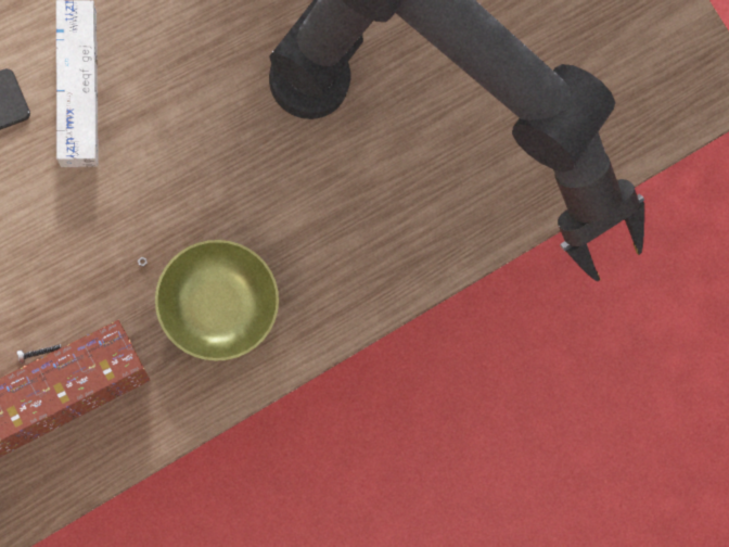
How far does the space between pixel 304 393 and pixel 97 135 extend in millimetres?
881

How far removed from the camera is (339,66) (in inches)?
55.58

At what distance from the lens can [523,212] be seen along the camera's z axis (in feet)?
5.084

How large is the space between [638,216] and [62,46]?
2.388 ft

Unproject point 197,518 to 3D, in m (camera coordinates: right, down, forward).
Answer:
(-0.303, 0.446, 2.177)

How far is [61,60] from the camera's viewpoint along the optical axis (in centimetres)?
146.8

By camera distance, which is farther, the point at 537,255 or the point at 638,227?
the point at 537,255

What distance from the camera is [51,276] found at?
145.9 centimetres

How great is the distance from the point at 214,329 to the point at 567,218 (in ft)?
1.481

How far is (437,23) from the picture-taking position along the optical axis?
3.763ft

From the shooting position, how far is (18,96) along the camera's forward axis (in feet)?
4.872

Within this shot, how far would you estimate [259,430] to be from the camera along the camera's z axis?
7.278 feet

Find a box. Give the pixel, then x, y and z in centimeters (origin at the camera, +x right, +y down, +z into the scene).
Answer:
[76,84], at (-35.2, -23.1, 146.5)

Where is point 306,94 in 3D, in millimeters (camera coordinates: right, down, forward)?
(-73, -225, 1504)

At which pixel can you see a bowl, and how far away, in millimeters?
[216,300], 1475 millimeters

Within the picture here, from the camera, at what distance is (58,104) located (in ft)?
4.783

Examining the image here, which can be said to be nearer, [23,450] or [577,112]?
[577,112]

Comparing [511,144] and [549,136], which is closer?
[549,136]

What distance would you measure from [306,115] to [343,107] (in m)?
0.055
